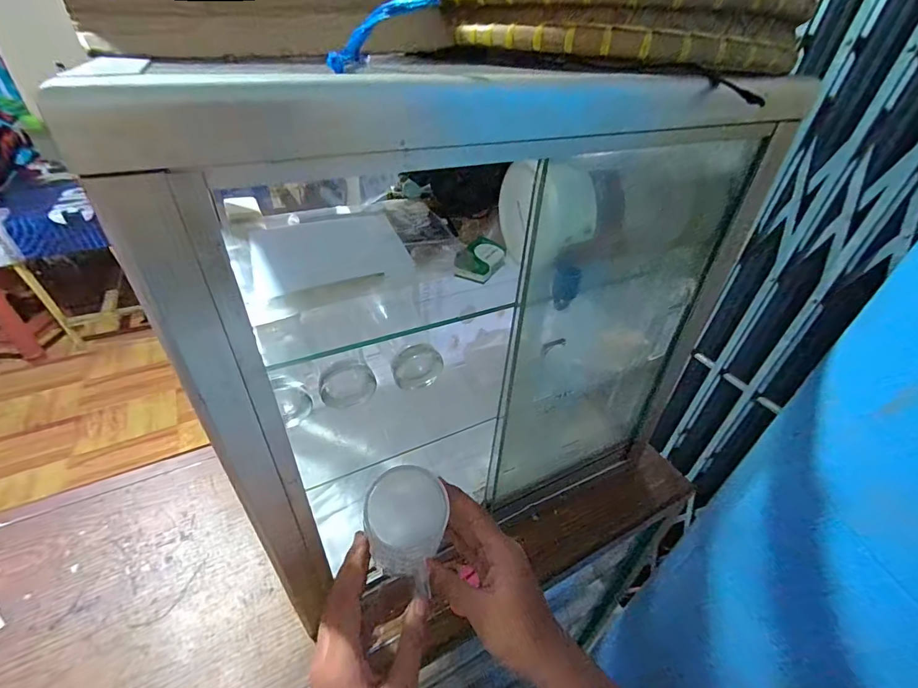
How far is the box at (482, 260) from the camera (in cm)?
37.8
